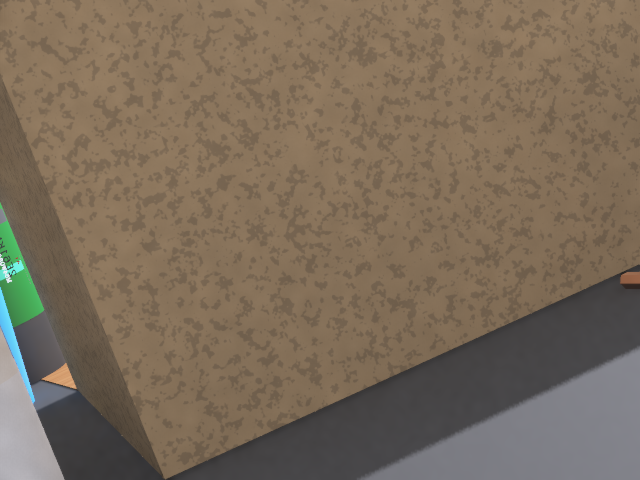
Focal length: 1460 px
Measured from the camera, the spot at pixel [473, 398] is 56.7 cm away.
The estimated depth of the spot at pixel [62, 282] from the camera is 70.4 cm.
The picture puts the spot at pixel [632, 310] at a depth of 60.7 cm.
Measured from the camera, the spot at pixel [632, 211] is 67.5 cm away.
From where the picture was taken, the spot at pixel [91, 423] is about 79.2 cm away.
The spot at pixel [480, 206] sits 65.4 cm from the camera.
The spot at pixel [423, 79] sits 64.4 cm from the camera.
